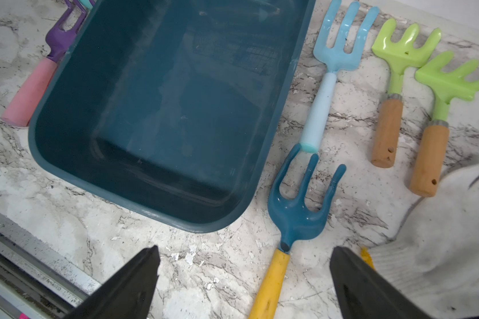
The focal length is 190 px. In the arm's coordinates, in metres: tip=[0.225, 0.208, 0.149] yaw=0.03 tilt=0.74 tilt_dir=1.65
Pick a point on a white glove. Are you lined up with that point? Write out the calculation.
White glove: pixel (453, 233)
Going straight down, the gripper lands at: (245, 230)
Gap right in the image: about 0.227 m
Gap up in the image: about 0.002 m
Image right, in the arm's axes = (cos(yaw), sin(yaw)) = (cos(0.03), sin(0.03)) = (1.000, 0.030)
Image up, in the arm's axes = (-sin(yaw), cos(yaw)) = (-0.030, 1.000)
Move = gap right * image right + gap up * image up = 0.227 * (1.000, 0.030) + 0.002 * (-0.030, 1.000) = (0.227, 0.009) m
Goal = tip + move = (0.225, 0.208) + (0.227, 0.009) = (0.452, 0.217) m
Distance to move = sqrt(0.227^2 + 0.009^2) = 0.227 m
Lined up (within 0.02 m)? 0.227 >= 0.02, so no
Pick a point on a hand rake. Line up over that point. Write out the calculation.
Hand rake: pixel (296, 216)
Going straight down, the gripper lands at: (245, 230)
Gap right in the image: about 0.059 m
Gap up in the image: about 0.017 m
Image right, in the arm's axes = (cos(yaw), sin(yaw)) = (cos(0.03), sin(0.03)) = (1.000, 0.030)
Image up, in the arm's axes = (-sin(yaw), cos(yaw)) = (-0.030, 1.000)
Move = gap right * image right + gap up * image up = 0.059 * (1.000, 0.030) + 0.017 * (-0.030, 1.000) = (0.058, 0.019) m
Goal = tip + move = (0.225, 0.208) + (0.058, 0.019) = (0.283, 0.227) m
Distance to move = sqrt(0.058^2 + 0.019^2) = 0.061 m
Lined up before the move (within 0.02 m)? 0.061 >= 0.02, so no
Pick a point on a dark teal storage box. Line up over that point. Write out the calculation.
Dark teal storage box: pixel (157, 100)
Going straight down, the gripper lands at: (245, 230)
Gap right in the image: about -0.123 m
Gap up in the image: about 0.159 m
Image right, in the arm's axes = (cos(yaw), sin(yaw)) = (cos(0.03), sin(0.03)) = (1.000, 0.030)
Image up, in the arm's axes = (-sin(yaw), cos(yaw)) = (-0.030, 1.000)
Move = gap right * image right + gap up * image up = -0.123 * (1.000, 0.030) + 0.159 * (-0.030, 1.000) = (-0.128, 0.155) m
Goal = tip + move = (0.225, 0.208) + (-0.128, 0.155) = (0.097, 0.363) m
Distance to move = sqrt((-0.128)^2 + 0.155^2) = 0.201 m
Lined up before the move (within 0.02 m)? 0.201 >= 0.02, so no
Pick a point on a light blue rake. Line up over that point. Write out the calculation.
Light blue rake: pixel (334, 48)
Going straight down, the gripper lands at: (245, 230)
Gap right in the image: about 0.125 m
Gap up in the image: about 0.227 m
Image right, in the arm's axes = (cos(yaw), sin(yaw)) = (cos(0.03), sin(0.03)) = (1.000, 0.030)
Image up, in the arm's axes = (-sin(yaw), cos(yaw)) = (-0.030, 1.000)
Move = gap right * image right + gap up * image up = 0.125 * (1.000, 0.030) + 0.227 * (-0.030, 1.000) = (0.118, 0.231) m
Goal = tip + move = (0.225, 0.208) + (0.118, 0.231) = (0.343, 0.439) m
Distance to move = sqrt(0.118^2 + 0.231^2) = 0.259 m
Lined up before the move (within 0.02 m)? 0.259 >= 0.02, so no
